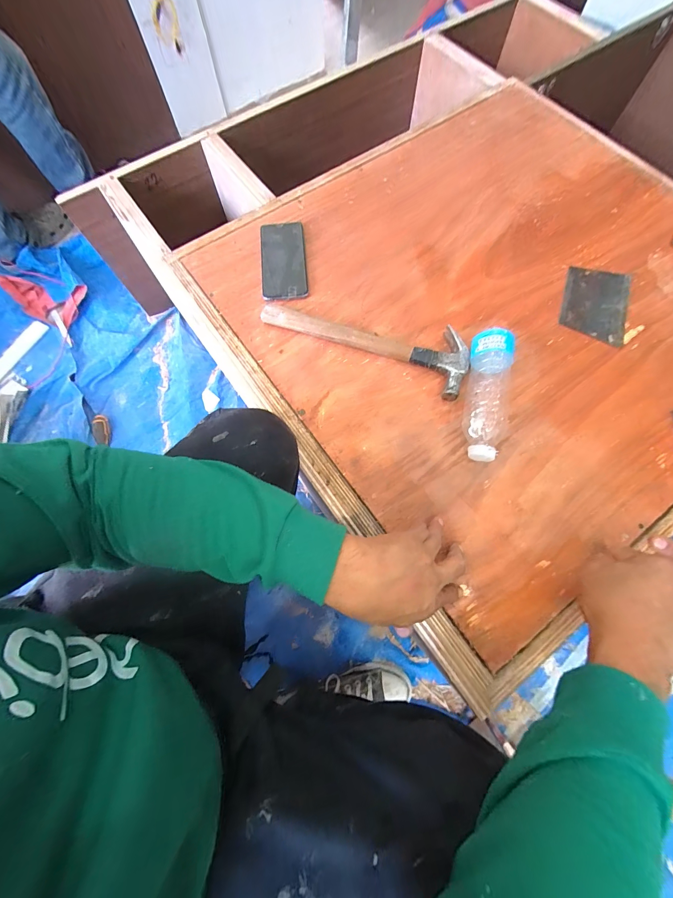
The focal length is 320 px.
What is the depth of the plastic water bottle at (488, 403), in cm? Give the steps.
Endpoints: (495, 327), (478, 462)
Actual span ≈ 18.3 cm
Span in the image = √((495 − 478)² + (462 − 327)²) = 136 px
Depth = focal length × actual span / span in the image = 320 × 18.3 / 136 = 43.1 cm
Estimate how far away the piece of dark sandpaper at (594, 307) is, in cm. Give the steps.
Endpoints: (608, 271), (597, 340)
Actual span ≈ 11.1 cm
Span in the image = √((608 − 597)² + (340 − 271)²) = 70 px
Depth = focal length × actual span / span in the image = 320 × 11.1 / 70 = 50.7 cm
